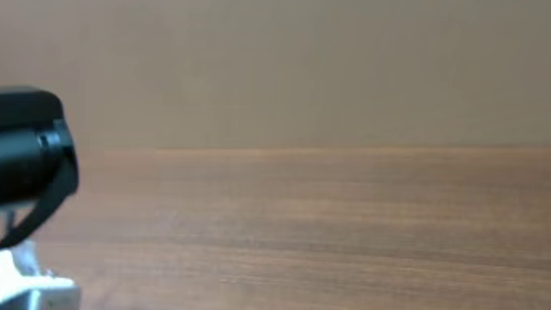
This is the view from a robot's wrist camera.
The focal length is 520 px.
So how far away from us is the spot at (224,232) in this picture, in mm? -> 533 mm
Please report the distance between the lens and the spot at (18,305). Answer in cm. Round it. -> 34 cm
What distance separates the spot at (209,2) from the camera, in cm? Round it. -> 66 cm
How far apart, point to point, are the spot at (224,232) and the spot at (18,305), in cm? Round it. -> 22 cm
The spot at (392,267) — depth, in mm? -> 416 mm
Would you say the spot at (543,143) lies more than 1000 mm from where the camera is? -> nope
